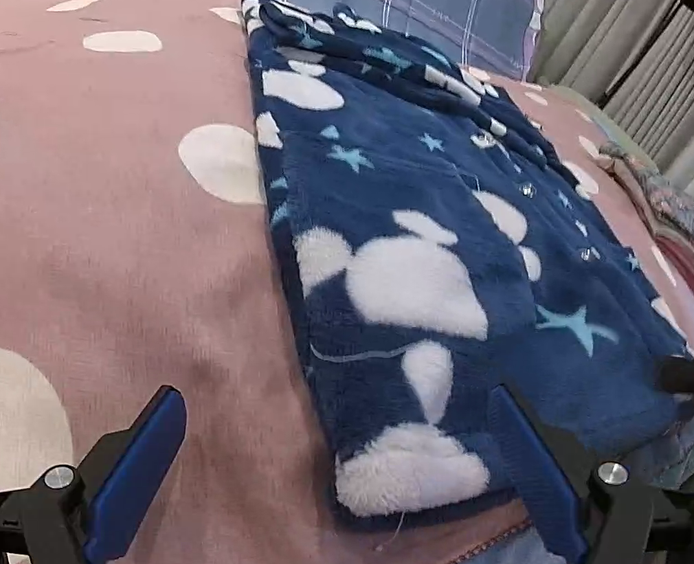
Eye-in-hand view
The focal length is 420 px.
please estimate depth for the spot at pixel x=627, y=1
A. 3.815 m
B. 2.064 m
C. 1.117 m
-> C
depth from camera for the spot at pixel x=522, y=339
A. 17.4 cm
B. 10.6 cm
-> A
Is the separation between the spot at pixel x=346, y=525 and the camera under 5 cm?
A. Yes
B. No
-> B
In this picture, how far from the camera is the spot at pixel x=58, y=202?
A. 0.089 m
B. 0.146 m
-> B
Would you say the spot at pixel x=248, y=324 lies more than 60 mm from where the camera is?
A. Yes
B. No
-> A
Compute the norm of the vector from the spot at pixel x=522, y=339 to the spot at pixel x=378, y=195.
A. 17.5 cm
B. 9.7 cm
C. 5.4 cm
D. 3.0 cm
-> B
